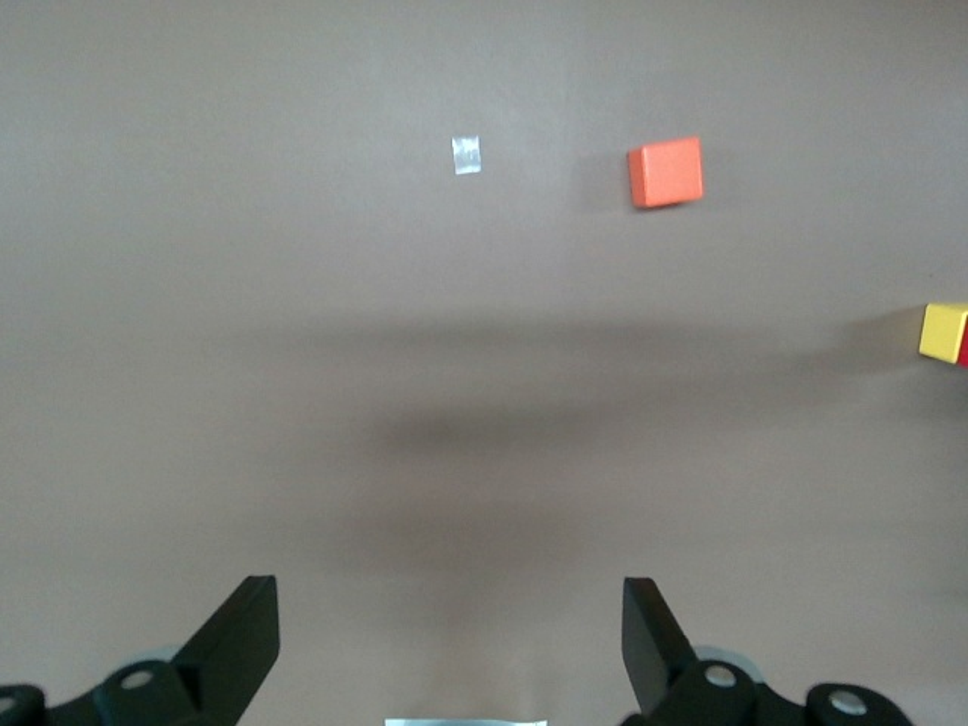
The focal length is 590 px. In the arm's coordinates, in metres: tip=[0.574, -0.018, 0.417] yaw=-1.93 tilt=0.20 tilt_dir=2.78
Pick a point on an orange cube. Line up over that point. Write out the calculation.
Orange cube: at (667, 167)
Where the gripper would land: (476, 310)
Offset right in the image ≈ 0.166 m
Offset up in the image ≈ 0.127 m
Image right, in the arm's axes = (cos(yaw), sin(yaw)) = (cos(-1.93), sin(-1.93)) = (-0.352, -0.936)
Image up, in the arm's axes = (-sin(yaw), cos(yaw)) = (0.936, -0.352)
Move = offset right · image right + offset up · image up = 0.166 · (-0.352, -0.936) + 0.127 · (0.936, -0.352) = (0.060, -0.200) m
Goal = tip + move = (0.574, -0.018) + (0.060, -0.200) = (0.634, -0.218) m
Distance to move = √(0.060² + (-0.200)²) = 0.209 m
Lined up before moving (within 0.02 m)? 0.209 ≥ 0.02, so no
